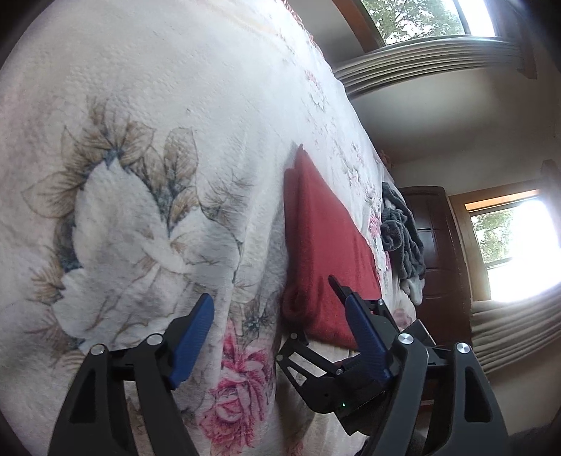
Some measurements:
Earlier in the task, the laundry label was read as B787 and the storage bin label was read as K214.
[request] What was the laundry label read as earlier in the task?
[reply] B787
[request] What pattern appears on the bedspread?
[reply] A floral pattern
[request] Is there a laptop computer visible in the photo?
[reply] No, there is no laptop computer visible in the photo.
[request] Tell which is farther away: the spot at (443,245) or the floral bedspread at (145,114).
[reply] spot at (443,245)
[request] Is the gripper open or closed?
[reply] The gripper is open.
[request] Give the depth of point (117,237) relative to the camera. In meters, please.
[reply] 0.090
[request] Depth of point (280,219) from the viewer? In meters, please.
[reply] 0.239
